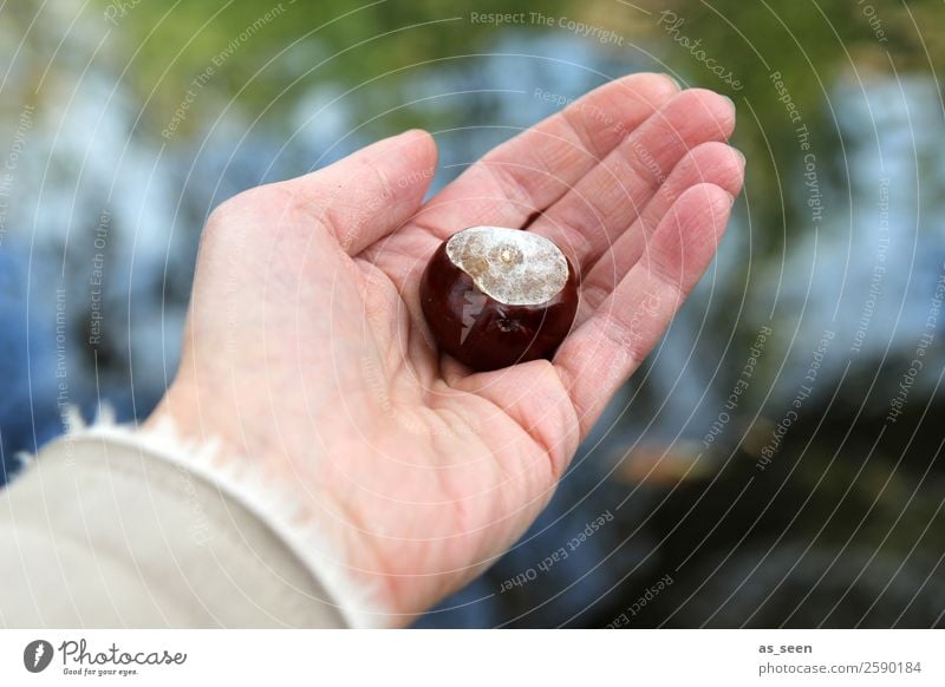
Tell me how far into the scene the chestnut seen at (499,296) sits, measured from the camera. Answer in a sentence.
The chestnut seen at (499,296) sits 239 millimetres from the camera.
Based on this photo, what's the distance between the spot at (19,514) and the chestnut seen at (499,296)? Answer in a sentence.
The spot at (19,514) and the chestnut seen at (499,296) sit about 106 millimetres from each other.
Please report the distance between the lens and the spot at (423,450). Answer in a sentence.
The depth at the spot at (423,450) is 220 millimetres.
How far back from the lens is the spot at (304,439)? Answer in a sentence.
From the viewpoint of this photo, the spot at (304,439) is 214 millimetres away.
